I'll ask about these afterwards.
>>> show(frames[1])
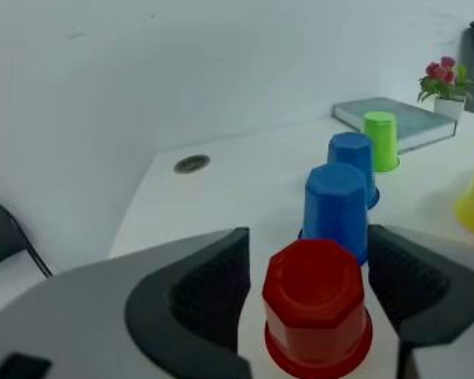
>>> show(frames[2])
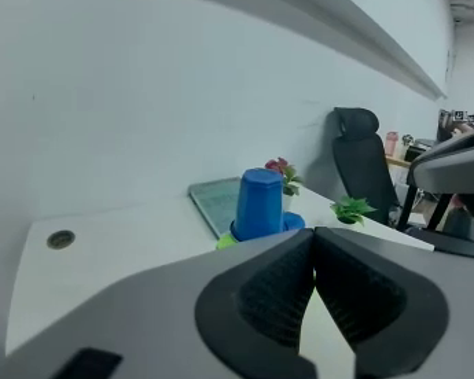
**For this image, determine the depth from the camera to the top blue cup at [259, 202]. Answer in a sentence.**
From the viewpoint of this photo, the top blue cup at [259, 202] is 24.1 cm away.

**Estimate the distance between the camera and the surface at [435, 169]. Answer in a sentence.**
The surface at [435, 169] has a depth from the camera of 10.0 cm.

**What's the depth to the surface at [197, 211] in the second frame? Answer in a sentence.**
Judging by eye, the surface at [197, 211] in the second frame is 60.1 cm from the camera.

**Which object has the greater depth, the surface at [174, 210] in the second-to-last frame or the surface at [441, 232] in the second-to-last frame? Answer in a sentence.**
Given the surface at [174, 210] in the second-to-last frame and the surface at [441, 232] in the second-to-last frame, the farther one from the lens is the surface at [174, 210] in the second-to-last frame.

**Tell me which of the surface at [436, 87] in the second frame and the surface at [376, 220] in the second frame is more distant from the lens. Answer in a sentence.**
Of the surface at [436, 87] in the second frame and the surface at [376, 220] in the second frame, the more remote from the camera is the surface at [436, 87] in the second frame.

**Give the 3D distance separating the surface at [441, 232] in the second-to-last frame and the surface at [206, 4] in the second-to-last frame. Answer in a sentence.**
The surface at [441, 232] in the second-to-last frame and the surface at [206, 4] in the second-to-last frame sit about 52.8 cm from each other.

